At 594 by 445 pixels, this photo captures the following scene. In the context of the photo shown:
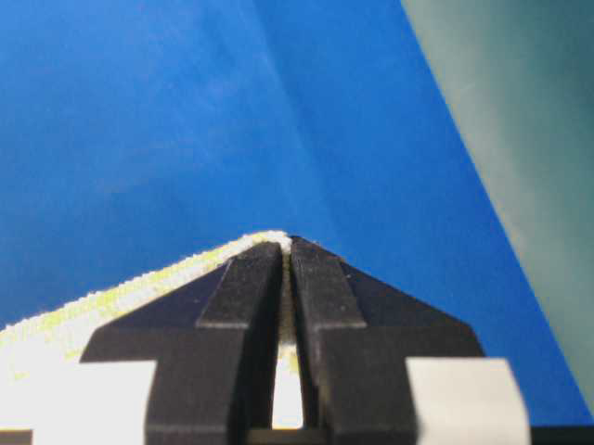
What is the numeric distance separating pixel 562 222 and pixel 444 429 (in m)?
0.273

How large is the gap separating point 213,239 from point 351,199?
0.234 ft

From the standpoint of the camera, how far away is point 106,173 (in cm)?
28.7

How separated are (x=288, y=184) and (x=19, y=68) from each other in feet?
0.471

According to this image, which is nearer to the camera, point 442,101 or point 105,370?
point 105,370

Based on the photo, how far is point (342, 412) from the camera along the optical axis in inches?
3.03

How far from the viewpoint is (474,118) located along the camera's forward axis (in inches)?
12.83

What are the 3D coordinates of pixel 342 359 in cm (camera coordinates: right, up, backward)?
(0.7, -1.7, -8.1)

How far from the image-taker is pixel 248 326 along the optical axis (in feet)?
0.290

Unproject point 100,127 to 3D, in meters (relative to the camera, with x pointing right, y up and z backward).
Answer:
(-0.093, 0.050, -0.293)

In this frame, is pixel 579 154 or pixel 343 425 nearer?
pixel 343 425

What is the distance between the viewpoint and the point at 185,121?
0.299 meters

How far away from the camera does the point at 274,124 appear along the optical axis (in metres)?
0.306

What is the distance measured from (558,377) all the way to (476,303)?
53 mm

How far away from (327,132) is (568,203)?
134 mm

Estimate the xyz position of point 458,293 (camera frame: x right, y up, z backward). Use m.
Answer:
(0.081, -0.031, -0.296)

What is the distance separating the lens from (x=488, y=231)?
0.309 meters

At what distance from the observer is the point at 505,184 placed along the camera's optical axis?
31.7cm

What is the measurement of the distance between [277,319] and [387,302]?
0.037 m

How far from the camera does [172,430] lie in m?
0.077
